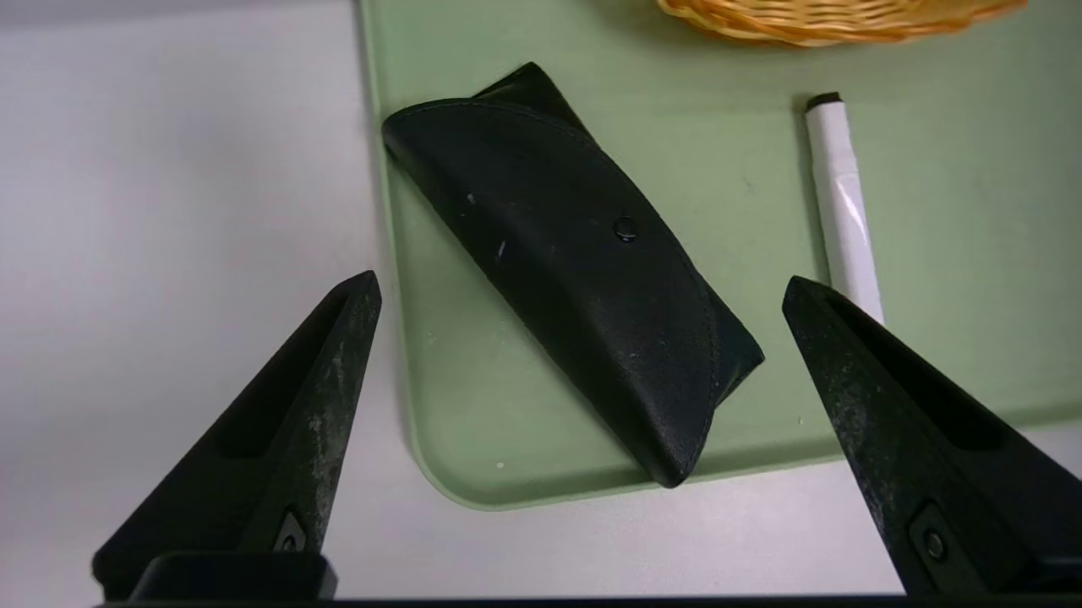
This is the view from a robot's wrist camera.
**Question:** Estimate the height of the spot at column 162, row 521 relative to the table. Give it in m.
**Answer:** Its height is 0.169 meters.

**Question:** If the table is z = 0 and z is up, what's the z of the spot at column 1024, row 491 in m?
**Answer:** It's 0.172 meters up.

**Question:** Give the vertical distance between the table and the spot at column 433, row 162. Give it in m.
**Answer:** It's 0.036 meters up.

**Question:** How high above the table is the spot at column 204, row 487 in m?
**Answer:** It's 0.165 meters up.

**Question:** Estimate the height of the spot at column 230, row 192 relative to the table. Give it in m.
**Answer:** Its height is 0.000 meters.

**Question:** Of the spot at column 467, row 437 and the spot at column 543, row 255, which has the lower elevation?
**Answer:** The spot at column 467, row 437 is lower.

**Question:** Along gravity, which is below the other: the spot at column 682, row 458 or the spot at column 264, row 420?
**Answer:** The spot at column 682, row 458 is lower.

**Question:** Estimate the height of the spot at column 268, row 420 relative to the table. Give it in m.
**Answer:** It's 0.153 meters up.

